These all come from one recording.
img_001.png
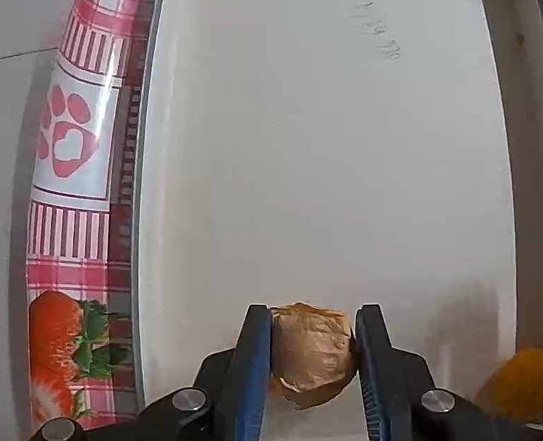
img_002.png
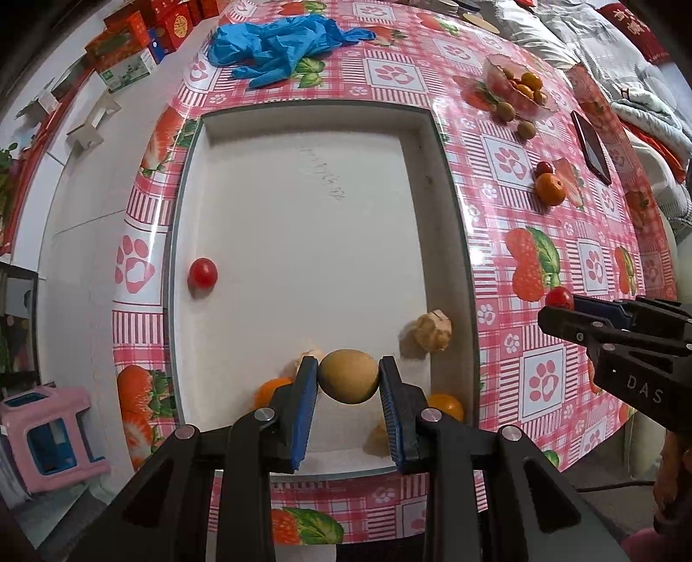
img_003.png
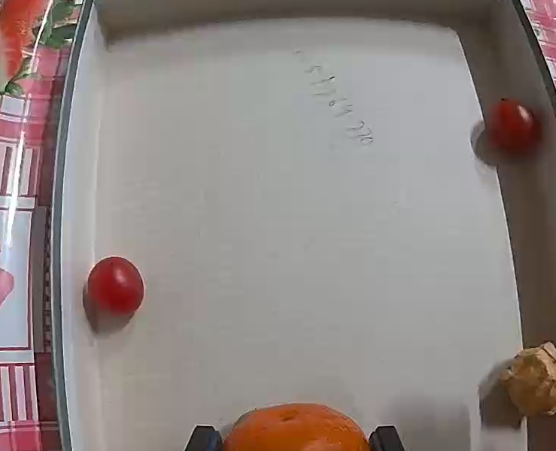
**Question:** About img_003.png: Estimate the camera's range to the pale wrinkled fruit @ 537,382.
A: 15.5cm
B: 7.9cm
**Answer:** A

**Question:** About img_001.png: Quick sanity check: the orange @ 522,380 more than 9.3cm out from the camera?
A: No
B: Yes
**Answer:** B

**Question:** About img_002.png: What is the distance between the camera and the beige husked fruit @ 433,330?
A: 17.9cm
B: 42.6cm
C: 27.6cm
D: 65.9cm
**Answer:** A

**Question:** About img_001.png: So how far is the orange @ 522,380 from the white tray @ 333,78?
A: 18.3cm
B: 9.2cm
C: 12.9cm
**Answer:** A

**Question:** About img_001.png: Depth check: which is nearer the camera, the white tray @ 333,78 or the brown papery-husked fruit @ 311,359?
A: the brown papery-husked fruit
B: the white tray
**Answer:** A

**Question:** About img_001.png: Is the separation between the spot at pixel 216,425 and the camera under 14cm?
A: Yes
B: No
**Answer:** A

